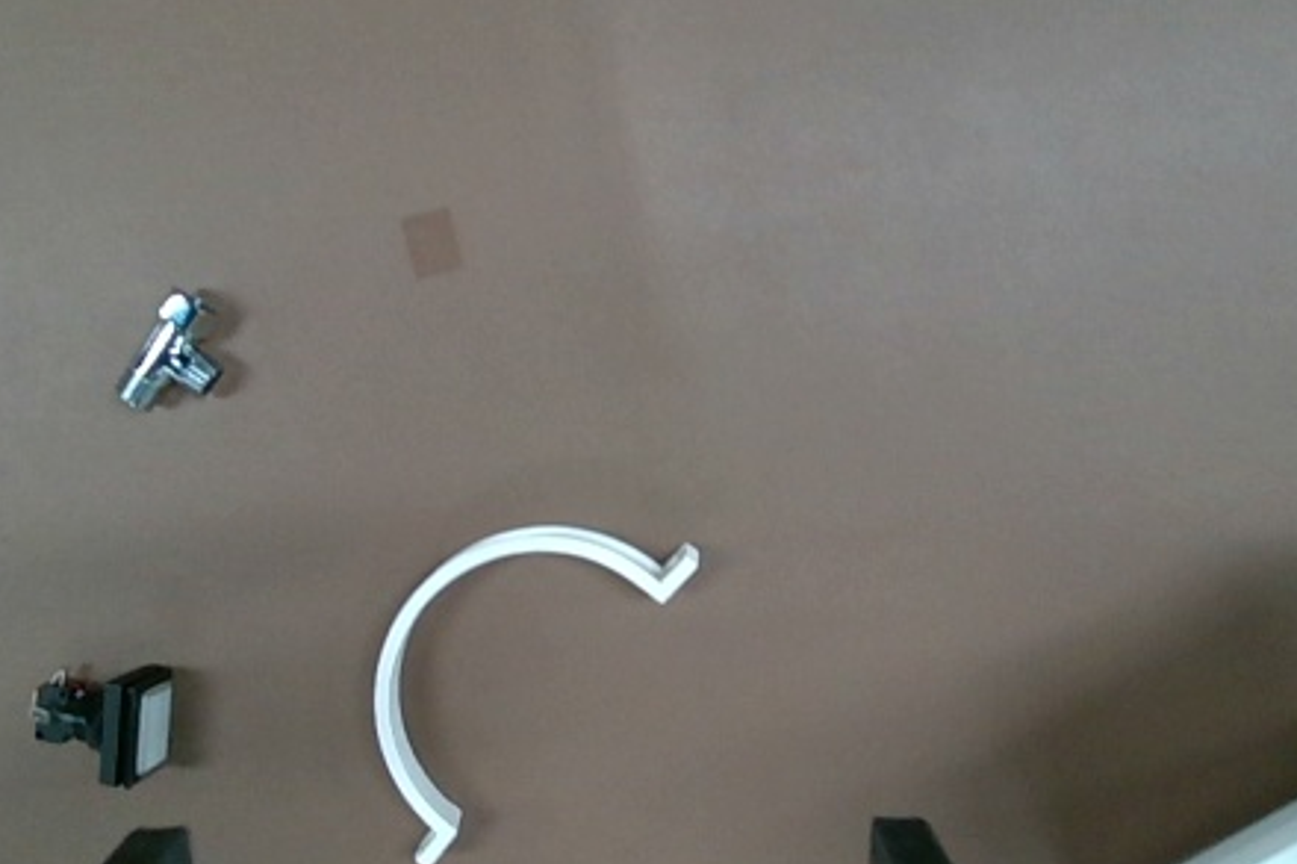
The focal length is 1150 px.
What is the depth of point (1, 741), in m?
0.56
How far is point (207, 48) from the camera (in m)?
0.54
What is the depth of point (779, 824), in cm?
56.5
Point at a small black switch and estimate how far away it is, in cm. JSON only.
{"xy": [128, 726], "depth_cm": 53.4}
